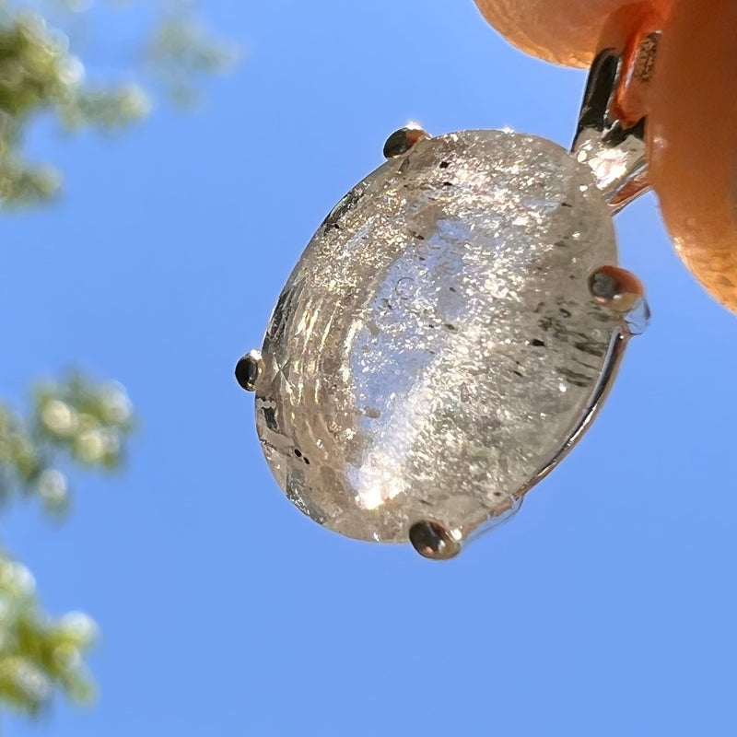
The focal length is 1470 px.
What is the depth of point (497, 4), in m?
0.046
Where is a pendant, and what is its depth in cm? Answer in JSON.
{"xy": [453, 330], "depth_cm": 4.3}
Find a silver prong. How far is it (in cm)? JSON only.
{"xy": [615, 288], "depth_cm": 3.9}
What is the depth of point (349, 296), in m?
0.045
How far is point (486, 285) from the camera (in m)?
0.042
